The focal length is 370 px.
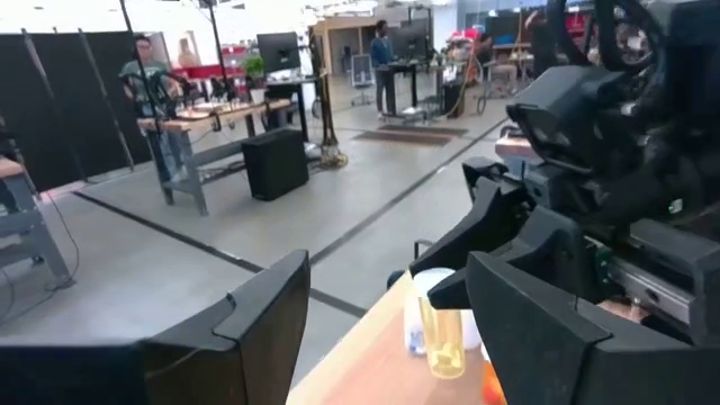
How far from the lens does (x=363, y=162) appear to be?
443.3cm

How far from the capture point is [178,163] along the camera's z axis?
11.656 feet

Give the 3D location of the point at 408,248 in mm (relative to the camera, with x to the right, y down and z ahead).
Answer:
(329, 300, 2577)

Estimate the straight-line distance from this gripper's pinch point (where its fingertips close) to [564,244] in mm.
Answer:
126

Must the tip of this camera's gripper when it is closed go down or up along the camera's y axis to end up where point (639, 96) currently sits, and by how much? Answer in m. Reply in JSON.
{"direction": "up", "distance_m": 0.075}

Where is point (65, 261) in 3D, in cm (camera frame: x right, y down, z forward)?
(-226.5, 42.8, 275.3)

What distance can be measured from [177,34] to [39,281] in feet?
8.91

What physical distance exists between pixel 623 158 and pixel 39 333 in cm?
274.4

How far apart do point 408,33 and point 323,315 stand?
4.61m

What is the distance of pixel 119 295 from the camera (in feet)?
7.51

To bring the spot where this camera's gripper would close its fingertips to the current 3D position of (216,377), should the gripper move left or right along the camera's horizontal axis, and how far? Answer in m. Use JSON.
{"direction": "left", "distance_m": 0.029}

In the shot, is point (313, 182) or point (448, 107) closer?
point (313, 182)

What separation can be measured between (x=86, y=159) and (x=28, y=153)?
1.671ft

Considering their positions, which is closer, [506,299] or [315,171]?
[506,299]

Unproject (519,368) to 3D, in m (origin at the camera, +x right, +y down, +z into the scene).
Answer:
(0.035, 0.036, 0.080)

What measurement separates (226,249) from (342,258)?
3.019 ft

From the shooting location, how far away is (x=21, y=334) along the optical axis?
2000 mm

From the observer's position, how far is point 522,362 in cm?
7.9

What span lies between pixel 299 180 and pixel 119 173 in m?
2.71

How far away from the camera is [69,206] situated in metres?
3.81

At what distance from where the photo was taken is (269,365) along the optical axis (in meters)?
0.07

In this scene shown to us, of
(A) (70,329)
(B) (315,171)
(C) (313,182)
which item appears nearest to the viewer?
(A) (70,329)

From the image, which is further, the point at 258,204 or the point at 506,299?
the point at 258,204

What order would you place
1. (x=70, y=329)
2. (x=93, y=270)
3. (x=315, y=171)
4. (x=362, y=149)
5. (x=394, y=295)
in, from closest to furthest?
(x=394, y=295), (x=70, y=329), (x=93, y=270), (x=315, y=171), (x=362, y=149)

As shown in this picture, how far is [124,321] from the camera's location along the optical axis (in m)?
2.05

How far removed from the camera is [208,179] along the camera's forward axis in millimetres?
3789

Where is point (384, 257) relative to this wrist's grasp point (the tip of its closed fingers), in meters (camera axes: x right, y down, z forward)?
(0.139, 0.333, 2.385)
